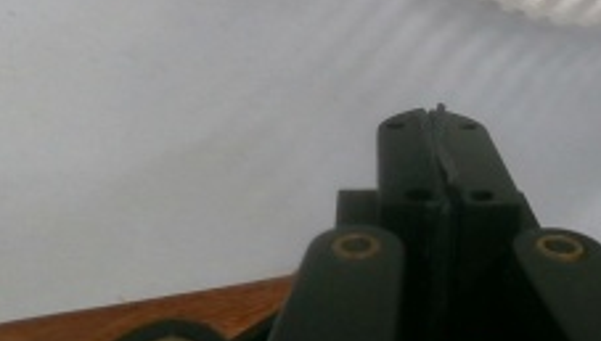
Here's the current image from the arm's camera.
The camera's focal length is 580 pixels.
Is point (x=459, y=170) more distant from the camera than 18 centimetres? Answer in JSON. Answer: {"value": false}
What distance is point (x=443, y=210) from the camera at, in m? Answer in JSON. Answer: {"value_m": 0.085}
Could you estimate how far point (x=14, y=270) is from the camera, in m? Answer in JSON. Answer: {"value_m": 0.127}
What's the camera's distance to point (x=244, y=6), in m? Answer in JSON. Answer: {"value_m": 0.140}
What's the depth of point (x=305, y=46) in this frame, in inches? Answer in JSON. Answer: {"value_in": 5.4}
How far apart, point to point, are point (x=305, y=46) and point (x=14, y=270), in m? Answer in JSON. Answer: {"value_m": 0.079}
